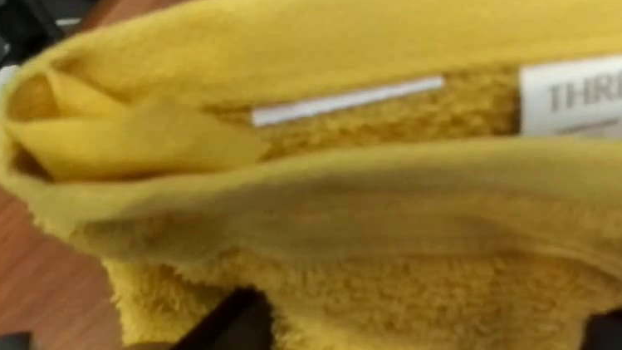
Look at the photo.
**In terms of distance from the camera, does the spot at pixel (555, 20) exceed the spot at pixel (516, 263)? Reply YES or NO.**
NO.

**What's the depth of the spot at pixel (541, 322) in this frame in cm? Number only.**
13.6

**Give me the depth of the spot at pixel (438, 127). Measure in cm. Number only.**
12.3

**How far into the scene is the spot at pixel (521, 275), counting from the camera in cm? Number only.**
13.4

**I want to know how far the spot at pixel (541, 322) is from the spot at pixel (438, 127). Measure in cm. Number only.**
5.2

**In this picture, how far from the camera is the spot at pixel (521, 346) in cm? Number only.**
13.9

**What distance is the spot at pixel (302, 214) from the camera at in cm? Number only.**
13.2

